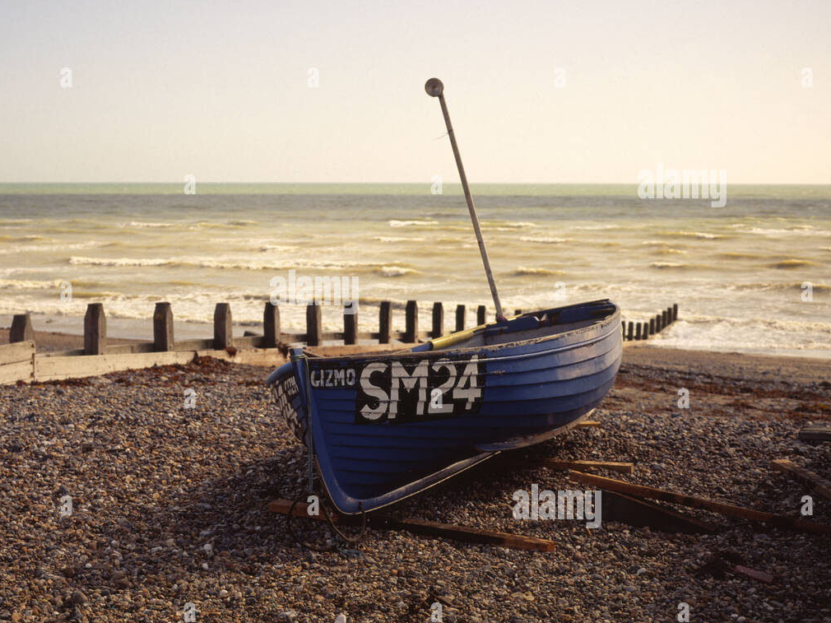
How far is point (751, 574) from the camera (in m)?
6.629
